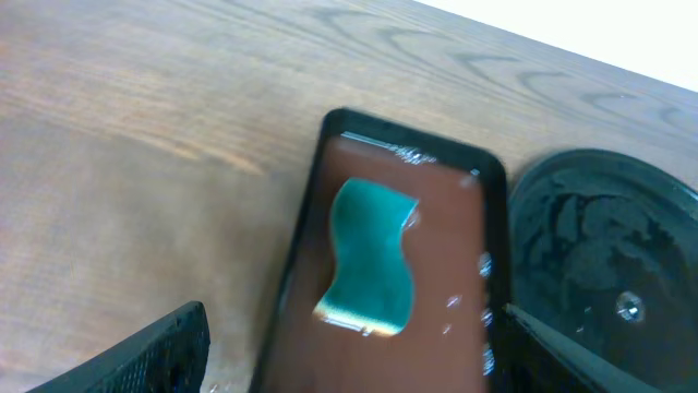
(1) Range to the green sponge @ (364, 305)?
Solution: 265 millimetres
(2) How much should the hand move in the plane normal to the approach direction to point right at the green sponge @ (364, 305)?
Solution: right: 10 millimetres, then down: 117 millimetres
